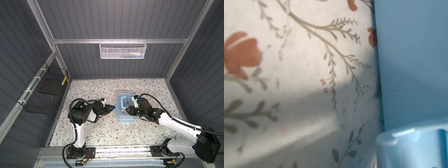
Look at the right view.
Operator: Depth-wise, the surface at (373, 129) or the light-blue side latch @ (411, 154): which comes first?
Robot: The light-blue side latch @ (411, 154).
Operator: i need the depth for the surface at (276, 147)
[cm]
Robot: 8.4 cm.
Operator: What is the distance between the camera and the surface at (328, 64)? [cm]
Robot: 10.2 cm.
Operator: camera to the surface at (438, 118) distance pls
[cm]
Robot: 10.7 cm.
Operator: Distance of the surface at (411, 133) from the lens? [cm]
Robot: 9.9 cm.
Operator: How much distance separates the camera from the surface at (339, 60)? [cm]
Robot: 10.9 cm.
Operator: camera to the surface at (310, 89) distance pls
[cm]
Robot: 9.5 cm.
